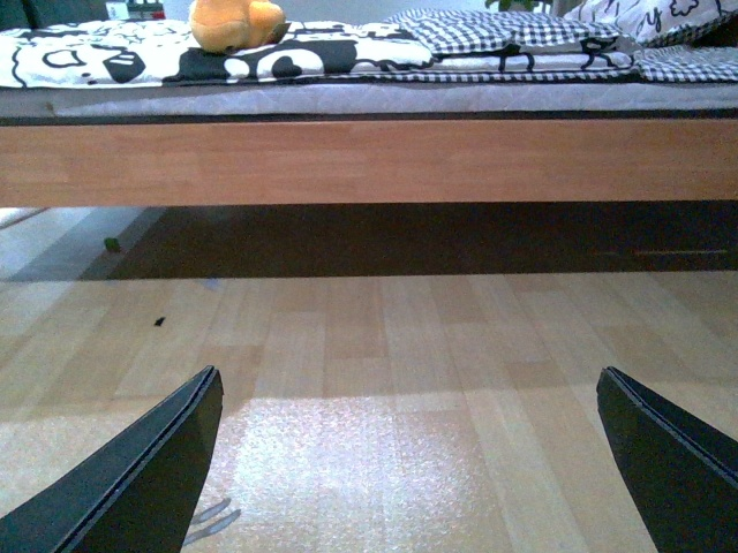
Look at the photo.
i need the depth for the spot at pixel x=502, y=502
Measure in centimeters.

The spot at pixel x=502, y=502 sits about 64.5 cm away.

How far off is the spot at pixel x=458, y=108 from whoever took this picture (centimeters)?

Around 87.9 cm.

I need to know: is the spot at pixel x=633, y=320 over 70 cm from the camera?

Yes.

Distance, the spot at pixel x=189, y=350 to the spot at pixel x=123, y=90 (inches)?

Estimated: 20.4 in.

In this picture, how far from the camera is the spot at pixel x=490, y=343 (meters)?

Its depth is about 0.962 m.

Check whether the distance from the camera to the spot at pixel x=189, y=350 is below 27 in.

No.

